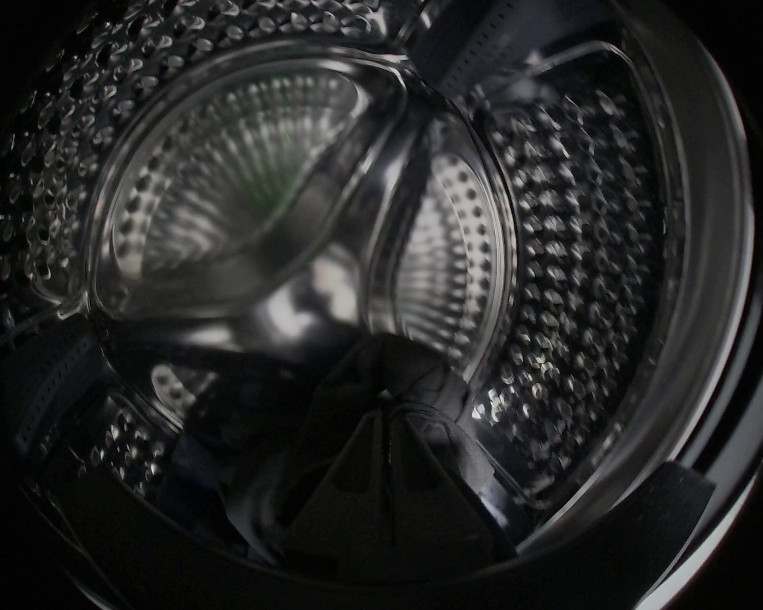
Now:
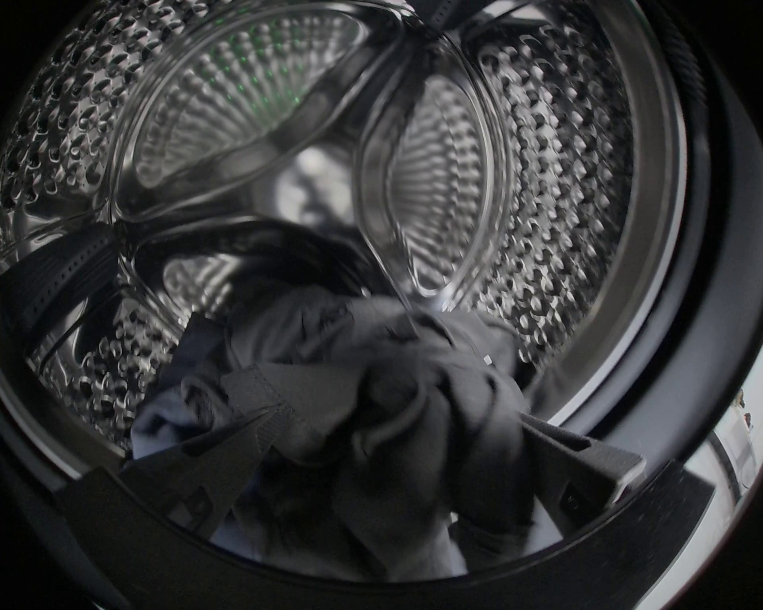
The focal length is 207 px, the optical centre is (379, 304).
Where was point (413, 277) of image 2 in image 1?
hidden
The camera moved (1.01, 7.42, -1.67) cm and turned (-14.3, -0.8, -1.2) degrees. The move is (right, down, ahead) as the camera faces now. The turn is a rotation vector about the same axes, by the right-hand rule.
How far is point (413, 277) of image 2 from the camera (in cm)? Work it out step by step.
Same point in image 1: hidden, so can't triangulate
Depth ≈ 28.6 cm
